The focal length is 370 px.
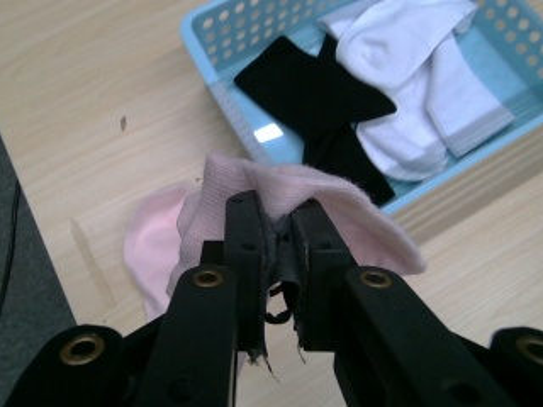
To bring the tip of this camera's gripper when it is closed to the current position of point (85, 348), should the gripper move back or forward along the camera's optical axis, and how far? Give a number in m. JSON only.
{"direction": "back", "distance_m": 0.056}

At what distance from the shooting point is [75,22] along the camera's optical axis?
373 mm

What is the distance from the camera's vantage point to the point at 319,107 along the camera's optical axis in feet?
1.147

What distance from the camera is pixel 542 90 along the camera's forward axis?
0.369 m

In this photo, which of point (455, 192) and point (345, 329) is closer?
point (345, 329)

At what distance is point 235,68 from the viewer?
1.190 feet

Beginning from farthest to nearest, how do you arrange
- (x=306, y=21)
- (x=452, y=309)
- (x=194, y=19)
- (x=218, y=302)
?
(x=306, y=21)
(x=452, y=309)
(x=194, y=19)
(x=218, y=302)

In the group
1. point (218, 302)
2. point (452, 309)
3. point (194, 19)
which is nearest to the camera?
point (218, 302)

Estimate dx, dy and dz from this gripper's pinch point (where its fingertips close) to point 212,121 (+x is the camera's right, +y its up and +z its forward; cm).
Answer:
(-5.6, 8.7, 24.0)

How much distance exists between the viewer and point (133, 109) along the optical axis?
352 mm

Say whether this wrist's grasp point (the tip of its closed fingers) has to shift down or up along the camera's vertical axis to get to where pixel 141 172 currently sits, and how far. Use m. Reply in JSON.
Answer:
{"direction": "up", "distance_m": 0.037}

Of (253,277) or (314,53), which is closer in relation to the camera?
(253,277)

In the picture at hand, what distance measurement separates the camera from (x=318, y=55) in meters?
0.369

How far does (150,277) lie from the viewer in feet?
1.030

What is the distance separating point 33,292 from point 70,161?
75.1 cm

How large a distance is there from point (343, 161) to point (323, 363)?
6.85 inches

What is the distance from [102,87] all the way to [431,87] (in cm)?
31.8

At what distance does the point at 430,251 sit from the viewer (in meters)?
0.337

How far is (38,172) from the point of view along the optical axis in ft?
1.082

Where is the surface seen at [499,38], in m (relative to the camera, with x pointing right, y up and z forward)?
(0.221, 0.161, 0.378)

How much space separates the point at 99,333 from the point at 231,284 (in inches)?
0.97

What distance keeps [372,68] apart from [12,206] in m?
1.009

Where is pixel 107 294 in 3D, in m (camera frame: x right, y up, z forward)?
(-0.142, -0.079, 0.308)

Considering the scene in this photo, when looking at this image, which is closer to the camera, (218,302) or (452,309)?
(218,302)

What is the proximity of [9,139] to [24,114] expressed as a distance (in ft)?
0.097

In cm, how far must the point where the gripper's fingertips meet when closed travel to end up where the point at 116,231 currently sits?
25.1

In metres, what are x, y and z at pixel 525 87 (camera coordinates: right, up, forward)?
(0.245, 0.113, 0.380)
